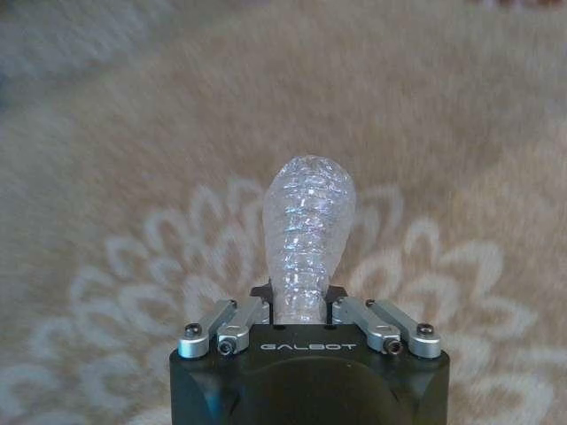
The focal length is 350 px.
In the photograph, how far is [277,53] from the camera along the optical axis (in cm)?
46.0

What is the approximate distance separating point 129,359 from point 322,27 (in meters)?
0.467

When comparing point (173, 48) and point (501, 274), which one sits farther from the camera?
point (173, 48)

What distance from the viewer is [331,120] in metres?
0.391

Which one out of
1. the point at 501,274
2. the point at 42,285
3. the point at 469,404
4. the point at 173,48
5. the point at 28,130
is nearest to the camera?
the point at 469,404

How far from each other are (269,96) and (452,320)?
30.8cm

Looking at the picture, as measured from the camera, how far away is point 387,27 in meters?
0.470

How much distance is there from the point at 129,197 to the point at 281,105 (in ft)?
0.654

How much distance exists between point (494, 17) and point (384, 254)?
393mm

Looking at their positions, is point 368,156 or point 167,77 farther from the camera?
point 167,77

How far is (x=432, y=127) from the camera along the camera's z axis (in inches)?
14.72

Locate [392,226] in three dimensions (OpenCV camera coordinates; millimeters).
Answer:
(104, 10, 318)

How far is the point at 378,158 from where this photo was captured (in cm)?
35.8

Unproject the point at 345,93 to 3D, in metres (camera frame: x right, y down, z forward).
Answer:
(0.079, -0.145, 0.411)

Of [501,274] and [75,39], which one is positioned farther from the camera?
[75,39]

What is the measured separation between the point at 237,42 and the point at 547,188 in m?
0.409

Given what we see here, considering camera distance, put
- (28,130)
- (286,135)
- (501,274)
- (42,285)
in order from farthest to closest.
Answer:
1. (28,130)
2. (286,135)
3. (42,285)
4. (501,274)

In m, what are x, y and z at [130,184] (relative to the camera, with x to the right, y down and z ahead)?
(-0.158, -0.033, 0.369)

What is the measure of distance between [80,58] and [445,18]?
51.6cm

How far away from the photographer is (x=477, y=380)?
249 millimetres

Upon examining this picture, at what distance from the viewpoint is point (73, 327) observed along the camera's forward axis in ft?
0.968

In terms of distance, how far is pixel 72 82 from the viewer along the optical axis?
18.41 inches

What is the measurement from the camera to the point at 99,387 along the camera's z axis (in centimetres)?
26.9
